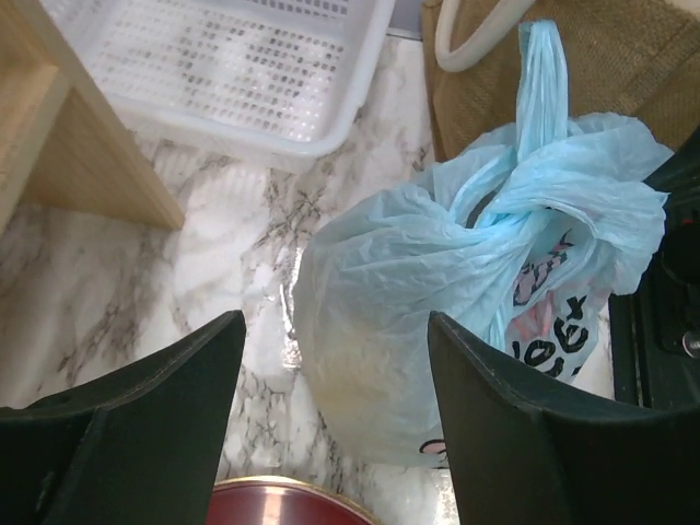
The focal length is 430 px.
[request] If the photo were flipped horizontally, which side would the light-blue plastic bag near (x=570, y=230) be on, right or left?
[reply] left
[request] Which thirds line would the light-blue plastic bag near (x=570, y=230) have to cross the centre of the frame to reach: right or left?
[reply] left
